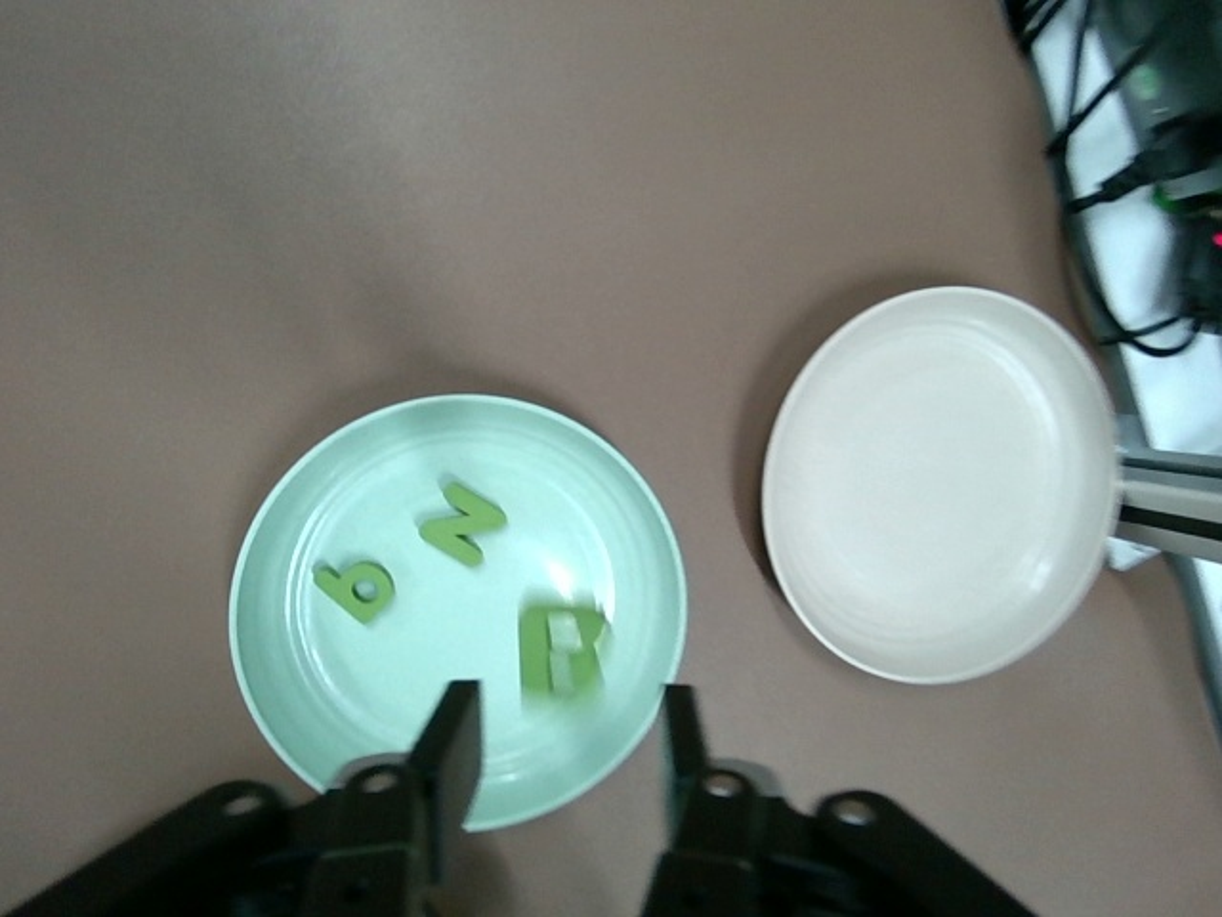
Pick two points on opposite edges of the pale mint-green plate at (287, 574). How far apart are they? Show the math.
Physical size ≈ 19.5 cm
Edge pixels: (242, 547), (679, 666)
Apparent size = √((679 - 242)² + (666 - 547)²) = 453 px
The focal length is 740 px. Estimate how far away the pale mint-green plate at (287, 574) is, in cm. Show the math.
Distance = focal length · physical size / apparent size = 740 · 19.5 / 453 = 31.9 cm
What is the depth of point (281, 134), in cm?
31.0
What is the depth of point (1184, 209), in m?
0.350
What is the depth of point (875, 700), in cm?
39.2
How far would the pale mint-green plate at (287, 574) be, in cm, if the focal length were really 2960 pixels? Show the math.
Distance = focal length · physical size / apparent size = 2960 · 19.5 / 453 = 127.4 cm
